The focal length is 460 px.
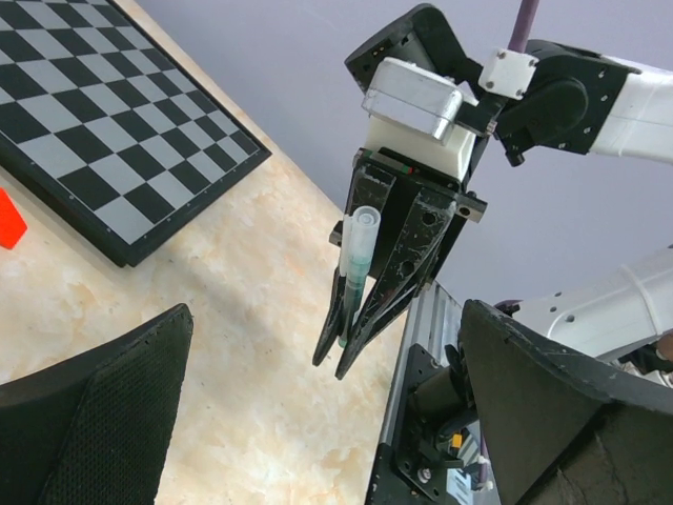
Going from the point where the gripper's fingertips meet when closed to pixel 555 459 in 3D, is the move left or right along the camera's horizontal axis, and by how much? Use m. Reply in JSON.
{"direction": "right", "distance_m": 0.045}

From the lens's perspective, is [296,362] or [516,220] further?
[516,220]

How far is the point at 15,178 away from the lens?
33.2 cm

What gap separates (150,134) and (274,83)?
1.054 feet

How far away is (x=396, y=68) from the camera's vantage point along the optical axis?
0.205m

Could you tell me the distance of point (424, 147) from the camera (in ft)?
0.814

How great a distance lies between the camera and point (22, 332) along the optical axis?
27.2 centimetres

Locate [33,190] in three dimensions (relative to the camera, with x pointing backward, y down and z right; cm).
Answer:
(-33.3, -4.6, -22.7)

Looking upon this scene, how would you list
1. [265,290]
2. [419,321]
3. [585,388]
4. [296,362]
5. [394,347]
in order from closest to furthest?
1. [585,388]
2. [296,362]
3. [265,290]
4. [394,347]
5. [419,321]

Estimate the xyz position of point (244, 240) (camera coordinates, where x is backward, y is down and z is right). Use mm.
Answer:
(-487, -13, -99)

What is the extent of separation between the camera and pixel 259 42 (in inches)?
27.48

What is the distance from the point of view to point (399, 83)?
0.206 m

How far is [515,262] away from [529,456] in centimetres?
69.6

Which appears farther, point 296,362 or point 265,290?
point 265,290

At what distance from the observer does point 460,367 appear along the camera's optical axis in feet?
1.516

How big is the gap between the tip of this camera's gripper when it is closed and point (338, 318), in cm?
12.5

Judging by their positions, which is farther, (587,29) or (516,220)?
(516,220)

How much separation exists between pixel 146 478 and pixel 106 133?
37.2cm

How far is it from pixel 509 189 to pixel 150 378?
2.232 ft

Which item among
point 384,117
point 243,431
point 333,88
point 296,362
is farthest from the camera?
point 333,88

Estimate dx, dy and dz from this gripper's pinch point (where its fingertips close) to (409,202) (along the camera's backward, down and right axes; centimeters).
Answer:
(-10.5, -4.7, 4.3)

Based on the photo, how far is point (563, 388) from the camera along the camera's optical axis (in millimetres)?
84

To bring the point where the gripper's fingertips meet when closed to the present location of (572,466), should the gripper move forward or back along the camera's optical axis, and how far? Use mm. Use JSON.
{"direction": "back", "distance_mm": 68}

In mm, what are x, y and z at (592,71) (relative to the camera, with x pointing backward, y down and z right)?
(-271, -108, 152)

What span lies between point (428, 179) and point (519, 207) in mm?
509

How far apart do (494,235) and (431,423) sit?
1.196ft

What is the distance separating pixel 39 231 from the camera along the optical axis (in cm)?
32.1
